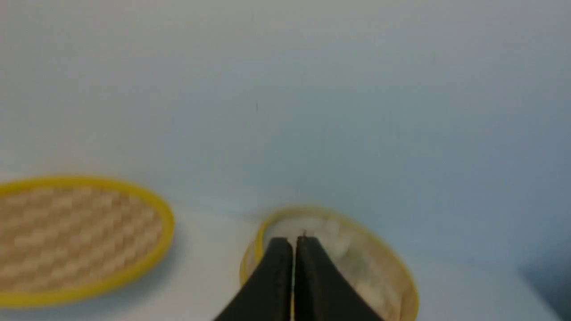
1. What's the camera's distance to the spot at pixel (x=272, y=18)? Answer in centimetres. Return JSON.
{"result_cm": 49}
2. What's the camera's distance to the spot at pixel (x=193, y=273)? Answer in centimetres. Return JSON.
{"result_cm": 49}
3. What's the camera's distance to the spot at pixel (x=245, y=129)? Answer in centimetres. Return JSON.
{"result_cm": 57}
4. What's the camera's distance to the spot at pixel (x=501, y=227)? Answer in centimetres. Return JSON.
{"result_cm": 75}
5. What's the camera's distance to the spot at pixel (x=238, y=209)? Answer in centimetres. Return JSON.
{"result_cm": 65}
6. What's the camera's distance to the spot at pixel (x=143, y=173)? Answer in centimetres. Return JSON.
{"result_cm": 59}
